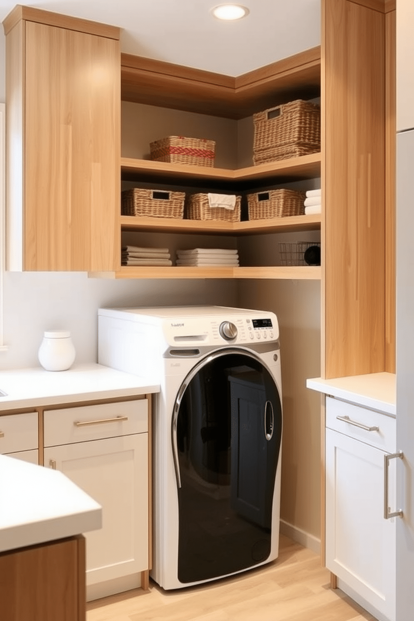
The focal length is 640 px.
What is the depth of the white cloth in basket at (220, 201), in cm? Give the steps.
Edges: (208, 200), (235, 202)
True span ≈ 14.1 cm
Span in the image = √((235 - 208)² + (202 - 200)²) = 27 px
Depth = focal length · true span / span in the image = 640 · 14.1 / 27 = 334.2 cm
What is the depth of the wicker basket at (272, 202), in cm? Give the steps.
Edges: (248, 206), (304, 200)
True span ≈ 27.6 cm
Span in the image = √((304 - 248)² + (206 - 200)²) = 56 px
Depth = focal length · true span / span in the image = 640 · 27.6 / 56 = 315.4 cm
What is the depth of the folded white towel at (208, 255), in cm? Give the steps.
Edges: (177, 255), (238, 255)
True span ≈ 32.1 cm
Span in the image = 238 - 177 = 61 px
Depth = focal length · true span / span in the image = 640 · 32.1 / 61 = 336.8 cm
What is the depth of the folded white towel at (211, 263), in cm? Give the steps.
Edges: (176, 262), (239, 262)
True span ≈ 33.0 cm
Span in the image = 239 - 176 = 63 px
Depth = focal length · true span / span in the image = 640 · 33.0 / 63 = 335.2 cm
